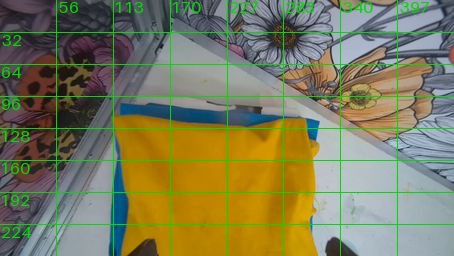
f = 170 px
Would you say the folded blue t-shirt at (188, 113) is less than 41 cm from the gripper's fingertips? yep
